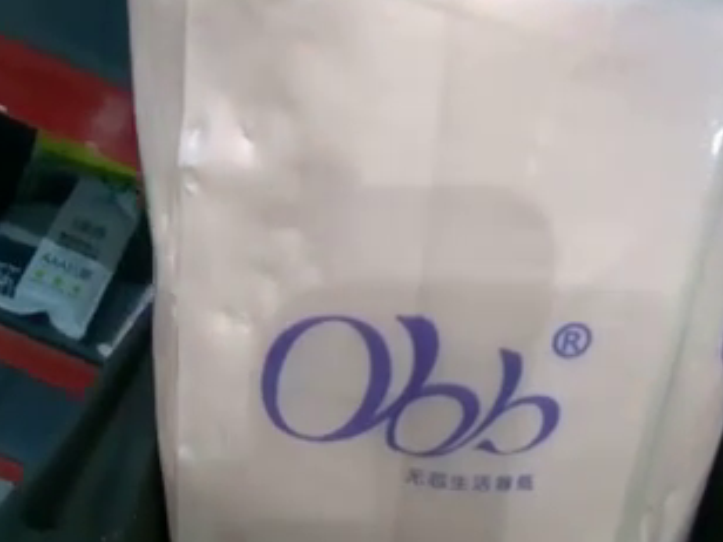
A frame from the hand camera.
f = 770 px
Has pixel (470,531) got more than 20 cm of space between it and the camera?
1: Yes
2: No
-> 2: No
What's the spatial distance between pixel (519,428) and pixel (45,395)?
1: 116.5 cm
2: 34.4 cm
3: 63.3 cm
4: 18.7 cm
-> 1: 116.5 cm
What's the distance to pixel (45,395) from the camera position?
1: 112.3 cm
2: 60.5 cm
-> 1: 112.3 cm
Guess how far pixel (519,428) is from the lens.
1: 7.8 cm
2: 24.4 cm
3: 13.8 cm
-> 1: 7.8 cm
Pixel (442,334) is how far from the camera?
1: 15.1 cm
2: 1.8 cm
3: 3.7 cm
4: 7.5 cm
-> 4: 7.5 cm
Give me the direct distance from pixel (522,55) to pixel (470,531).
1: 2.4 cm
2: 10.3 cm
3: 1.1 cm
4: 4.9 cm
-> 4: 4.9 cm
Range to pixel (522,55)?
1: 12.5 cm
2: 6.7 cm
3: 3.6 cm
-> 2: 6.7 cm
